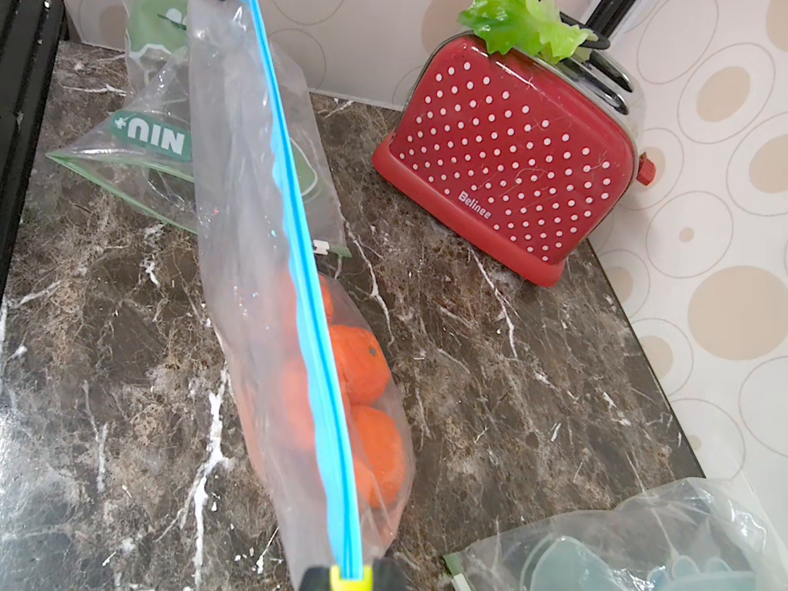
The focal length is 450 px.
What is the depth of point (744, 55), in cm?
52.7
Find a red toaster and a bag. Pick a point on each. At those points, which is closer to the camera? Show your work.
Red toaster: at (507, 153), depth ≈ 48.1 cm
Bag: at (315, 392), depth ≈ 10.7 cm
Compare the depths: 10.7 < 48.1
Closer: bag
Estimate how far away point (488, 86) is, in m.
0.451
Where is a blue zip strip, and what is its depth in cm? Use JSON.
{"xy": [310, 311], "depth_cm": 11.5}
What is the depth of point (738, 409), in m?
0.533
